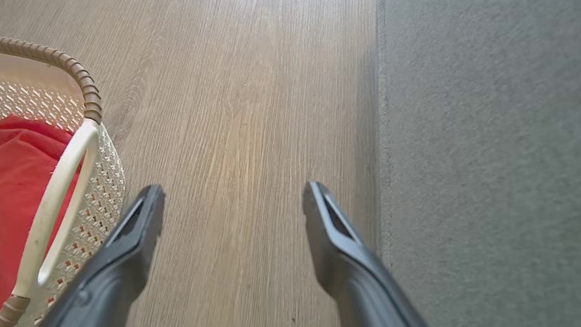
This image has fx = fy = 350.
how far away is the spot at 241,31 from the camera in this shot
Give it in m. I'd say 0.458 meters.
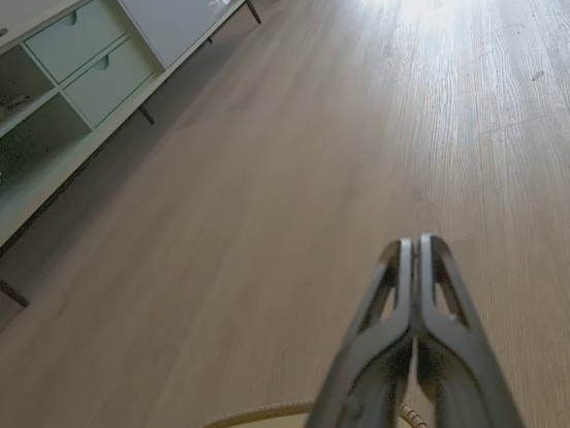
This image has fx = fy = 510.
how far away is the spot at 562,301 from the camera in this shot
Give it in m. I'd say 0.604 meters.
